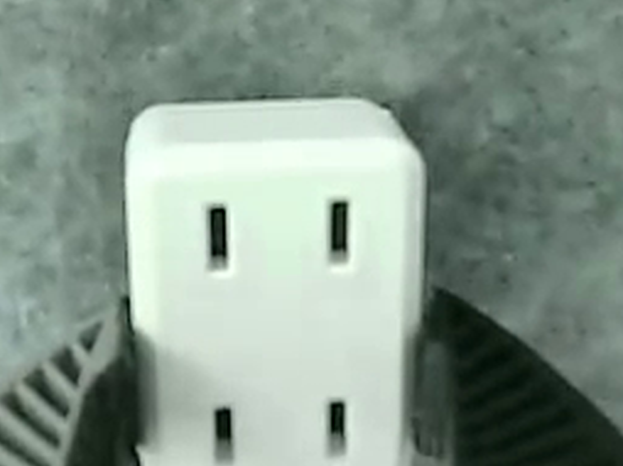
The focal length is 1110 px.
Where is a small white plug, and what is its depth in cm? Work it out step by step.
Location: (275, 214)
Edges: (141, 348), (410, 348)
Size in the image = 410 - 141 = 269 px
Physical size ≈ 2.6 cm
Distance from the camera = focal length * physical size / size in the image = 1110 * 2.6 / 269 = 10.7 cm
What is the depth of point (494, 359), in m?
0.109
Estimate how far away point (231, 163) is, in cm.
10.2
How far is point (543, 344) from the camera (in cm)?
12.5
